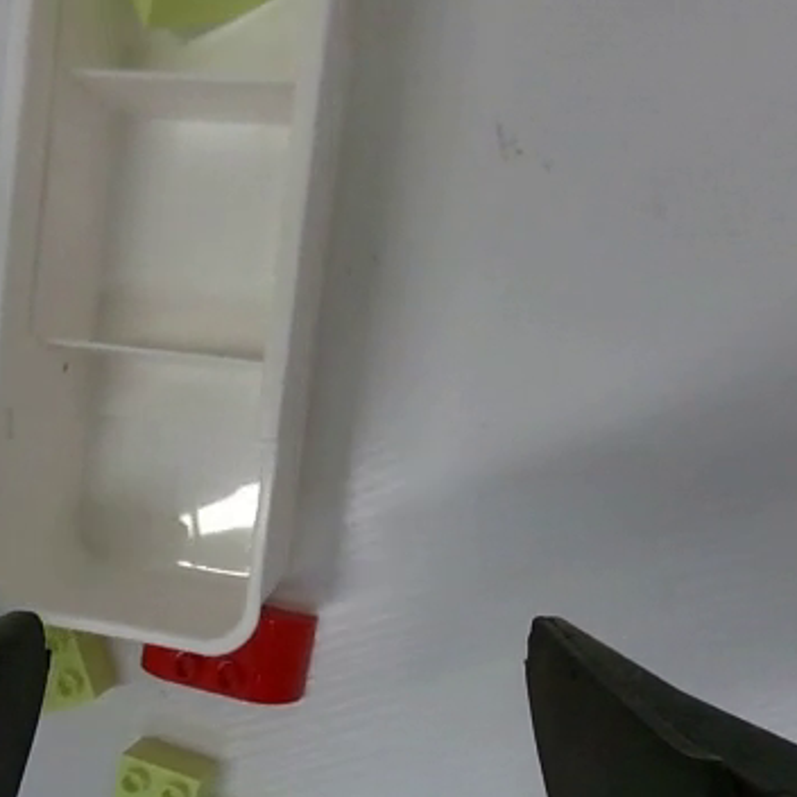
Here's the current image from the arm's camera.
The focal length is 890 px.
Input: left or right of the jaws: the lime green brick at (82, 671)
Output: left
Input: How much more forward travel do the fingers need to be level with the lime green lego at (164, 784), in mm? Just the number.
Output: 52
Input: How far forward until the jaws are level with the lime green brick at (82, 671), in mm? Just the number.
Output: 87
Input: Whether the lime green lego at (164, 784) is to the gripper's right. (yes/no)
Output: no
